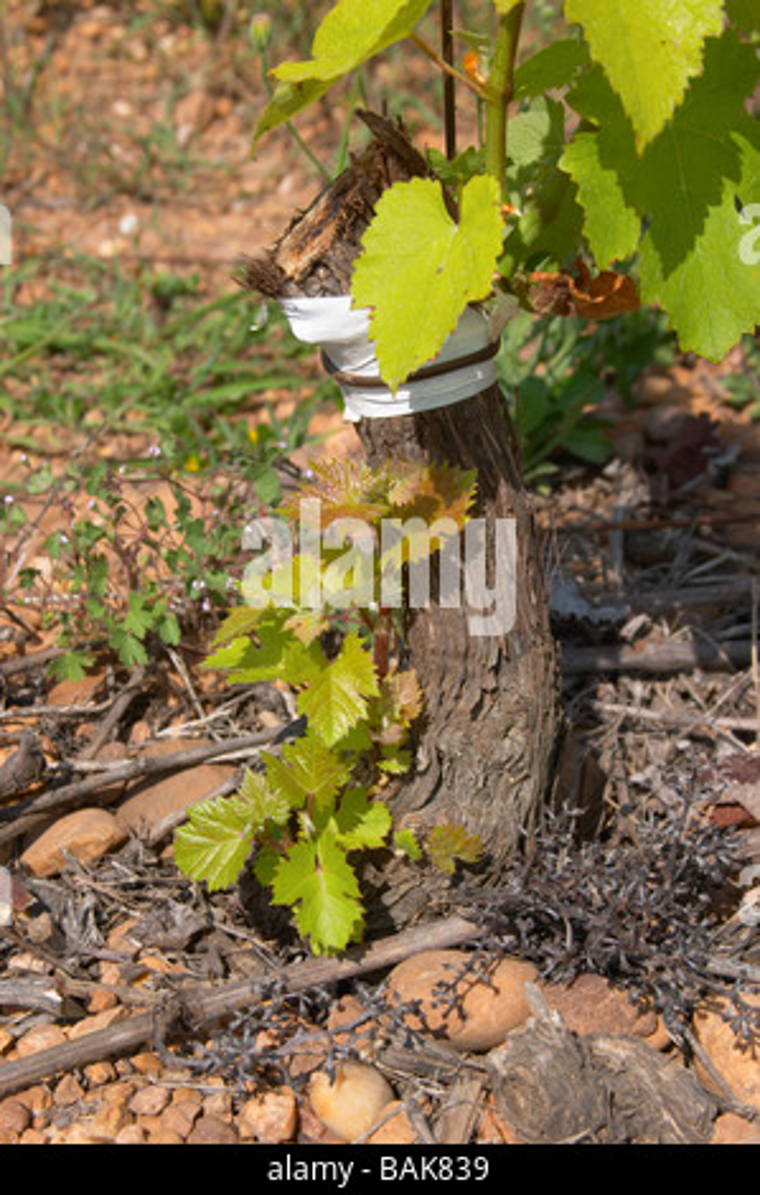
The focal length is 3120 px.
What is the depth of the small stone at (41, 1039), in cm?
146.1
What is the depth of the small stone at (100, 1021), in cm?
146.2
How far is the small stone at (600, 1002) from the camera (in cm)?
144.6
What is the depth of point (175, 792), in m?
1.58
